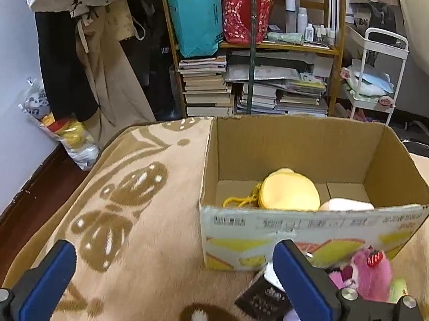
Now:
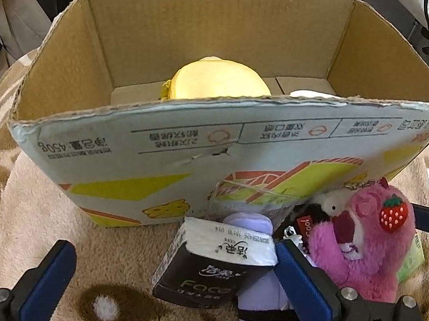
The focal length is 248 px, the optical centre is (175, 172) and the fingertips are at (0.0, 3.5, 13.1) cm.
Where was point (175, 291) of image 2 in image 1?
[249, 301]
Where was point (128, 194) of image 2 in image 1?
[236, 248]
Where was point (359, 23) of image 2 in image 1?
[385, 147]
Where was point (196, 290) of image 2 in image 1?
[260, 304]
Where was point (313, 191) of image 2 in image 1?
[336, 258]
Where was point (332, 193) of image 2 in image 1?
[348, 259]
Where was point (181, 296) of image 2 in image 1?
[251, 307]
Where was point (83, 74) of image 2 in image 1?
[212, 175]
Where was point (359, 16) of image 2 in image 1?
[385, 142]
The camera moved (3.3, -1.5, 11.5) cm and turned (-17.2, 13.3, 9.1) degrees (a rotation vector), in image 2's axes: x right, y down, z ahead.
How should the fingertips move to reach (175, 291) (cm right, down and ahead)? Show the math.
Same point in image 1: (249, 301)
Lens distortion: too large to triangulate
Depth by eye ≈ 11.6 cm
Right of the camera ≈ 0.0 cm
Down from the camera ≈ 6.0 cm
Offset = (right, down, depth) - fingertips = (0.0, 6.0, 11.6) - (0.0, 3.5, 13.1) = (0.0, 2.5, -1.5) cm
If I closed now, would that point be between the fingertips? no
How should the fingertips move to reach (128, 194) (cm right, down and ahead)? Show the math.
Same point in image 1: (236, 248)
Lens distortion: too large to triangulate
Depth by eye ≈ 11.7 cm
Right of the camera = (x - centre x) * depth / focal length = (128 - 175) * 11.7 / 248 = -2.2 cm
Down from the camera = (y - centre y) * depth / focal length = (194 - 172) * 11.7 / 248 = 1.0 cm
Offset = (right, down, depth) - fingertips = (-2.2, 1.0, 11.7) - (0.0, 3.5, 13.1) = (-2.2, -2.5, -1.4) cm
If I closed now, would that point be between the fingertips? no
